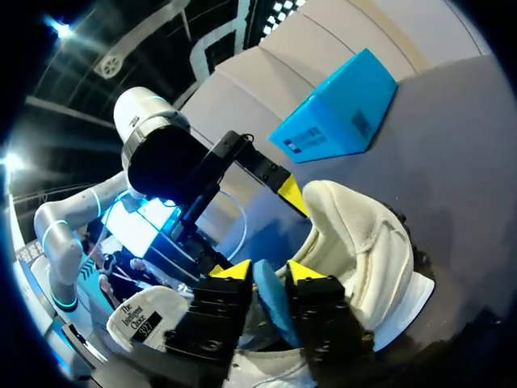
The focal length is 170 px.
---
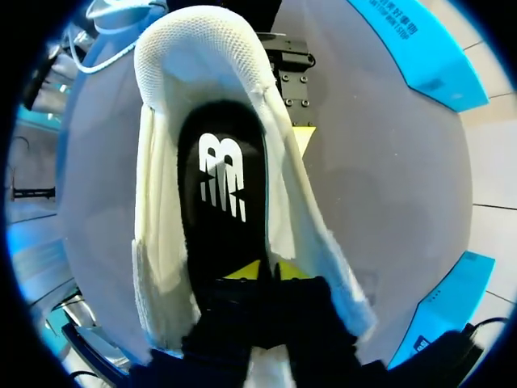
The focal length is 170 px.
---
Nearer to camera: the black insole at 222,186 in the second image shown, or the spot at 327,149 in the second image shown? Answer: That's the black insole at 222,186 in the second image shown.
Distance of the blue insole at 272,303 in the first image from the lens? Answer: The depth is 8.0 cm.
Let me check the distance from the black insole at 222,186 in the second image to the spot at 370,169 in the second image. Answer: Looks like 15.1 cm.
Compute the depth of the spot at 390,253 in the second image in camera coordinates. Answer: Maybe 17.0 cm.
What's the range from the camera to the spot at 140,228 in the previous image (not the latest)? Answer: It's roughly 135.4 cm from the lens.
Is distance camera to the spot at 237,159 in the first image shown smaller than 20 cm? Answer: Yes
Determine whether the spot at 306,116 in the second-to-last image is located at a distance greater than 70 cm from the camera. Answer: No
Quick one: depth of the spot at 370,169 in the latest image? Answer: Around 15.9 cm.
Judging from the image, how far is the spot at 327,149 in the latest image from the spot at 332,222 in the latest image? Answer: Approximately 7.1 cm.
